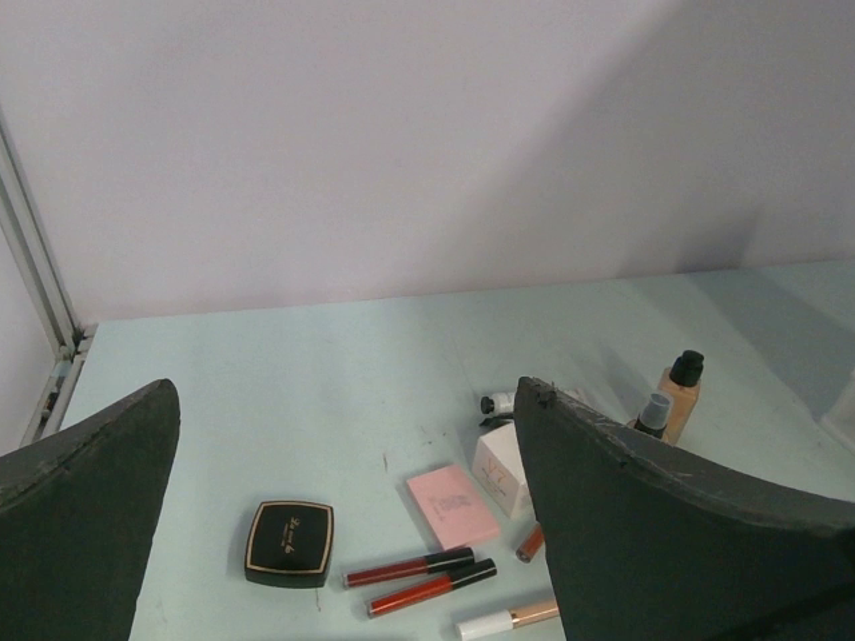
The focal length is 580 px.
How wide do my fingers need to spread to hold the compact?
6.5 cm

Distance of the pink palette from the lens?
47.3 cm

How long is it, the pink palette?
7.1 cm

